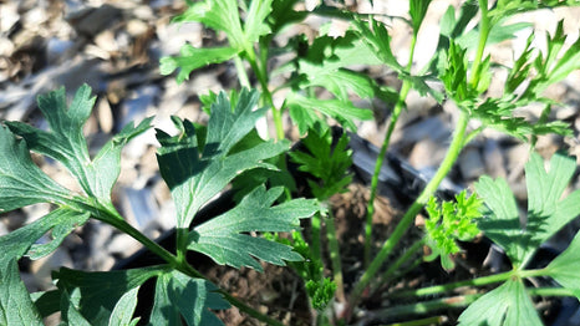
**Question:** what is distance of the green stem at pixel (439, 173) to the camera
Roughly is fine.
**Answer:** 35 centimeters

